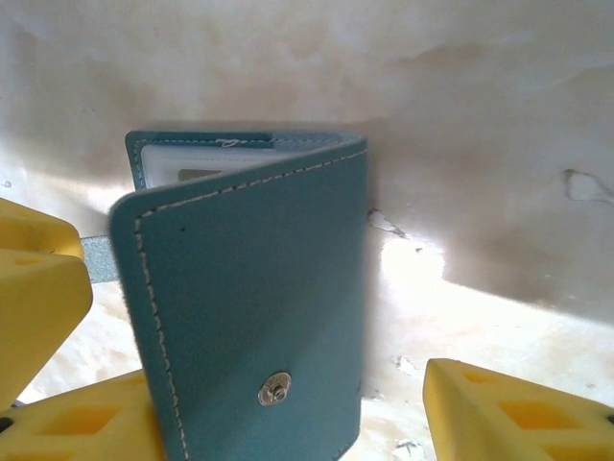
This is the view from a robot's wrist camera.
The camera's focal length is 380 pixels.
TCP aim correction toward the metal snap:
0.9 cm left; 0.3 cm down
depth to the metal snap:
9.4 cm
